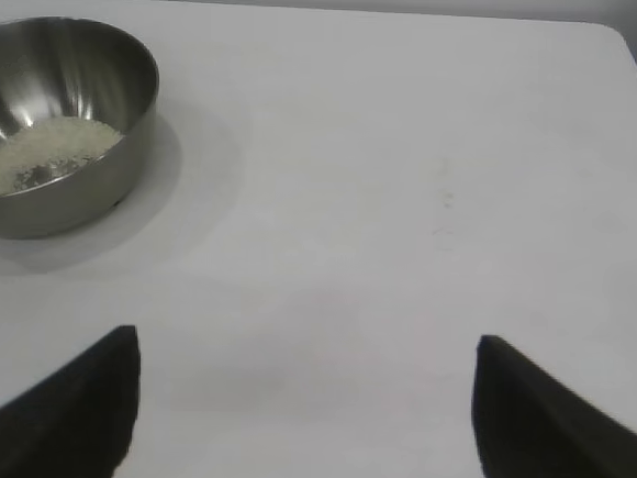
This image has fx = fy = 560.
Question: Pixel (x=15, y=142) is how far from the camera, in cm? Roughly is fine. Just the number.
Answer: 48

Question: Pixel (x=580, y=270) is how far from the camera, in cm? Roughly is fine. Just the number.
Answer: 41

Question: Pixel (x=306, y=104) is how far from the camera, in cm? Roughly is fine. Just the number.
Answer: 54

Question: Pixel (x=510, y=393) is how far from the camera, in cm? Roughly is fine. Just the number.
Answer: 11

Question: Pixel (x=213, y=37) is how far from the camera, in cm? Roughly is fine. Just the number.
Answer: 62

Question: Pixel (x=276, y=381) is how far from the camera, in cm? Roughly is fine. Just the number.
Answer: 36

